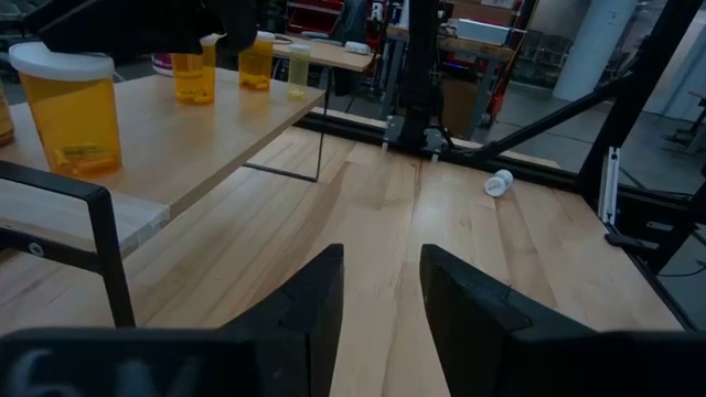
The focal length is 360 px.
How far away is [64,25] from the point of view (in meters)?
0.196

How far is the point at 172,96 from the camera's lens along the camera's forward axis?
381 mm

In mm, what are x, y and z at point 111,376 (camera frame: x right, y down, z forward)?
(-24, 17, 34)

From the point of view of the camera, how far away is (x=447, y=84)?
260.2cm

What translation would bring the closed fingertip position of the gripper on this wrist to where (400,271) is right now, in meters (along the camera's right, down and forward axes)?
(0.044, 0.063, 0.315)

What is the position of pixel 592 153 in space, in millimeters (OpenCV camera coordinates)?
(472, -97, 703)

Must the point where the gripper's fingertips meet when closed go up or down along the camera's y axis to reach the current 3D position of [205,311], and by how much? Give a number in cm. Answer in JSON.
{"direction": "down", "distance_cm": 8.2}

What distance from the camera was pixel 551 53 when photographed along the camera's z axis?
4.773 m

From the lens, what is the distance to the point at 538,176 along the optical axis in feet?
2.451

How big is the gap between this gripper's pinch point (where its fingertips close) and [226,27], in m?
0.172

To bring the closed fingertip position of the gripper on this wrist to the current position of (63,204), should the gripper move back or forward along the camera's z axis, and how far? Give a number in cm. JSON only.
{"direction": "forward", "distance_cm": 8.2}

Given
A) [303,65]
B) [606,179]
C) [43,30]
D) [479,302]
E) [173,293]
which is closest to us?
[479,302]

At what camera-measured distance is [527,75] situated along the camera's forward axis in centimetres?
497.3

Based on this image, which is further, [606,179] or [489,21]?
[489,21]

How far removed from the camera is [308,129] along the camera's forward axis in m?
0.800

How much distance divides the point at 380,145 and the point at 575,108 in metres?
0.386

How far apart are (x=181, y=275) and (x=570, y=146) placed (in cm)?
397.4

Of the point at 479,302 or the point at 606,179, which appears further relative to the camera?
the point at 606,179

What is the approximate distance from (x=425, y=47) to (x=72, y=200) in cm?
57.8

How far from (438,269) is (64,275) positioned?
0.388 meters

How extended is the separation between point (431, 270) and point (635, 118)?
0.759 metres

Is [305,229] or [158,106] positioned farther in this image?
[305,229]

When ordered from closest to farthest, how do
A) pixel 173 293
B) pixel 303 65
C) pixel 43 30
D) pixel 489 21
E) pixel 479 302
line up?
pixel 479 302
pixel 43 30
pixel 173 293
pixel 303 65
pixel 489 21

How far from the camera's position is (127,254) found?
17.9cm

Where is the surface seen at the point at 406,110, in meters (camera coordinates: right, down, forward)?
(0.107, -0.192, 0.747)

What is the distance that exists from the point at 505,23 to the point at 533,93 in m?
3.072

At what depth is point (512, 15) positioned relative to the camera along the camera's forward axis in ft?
8.108
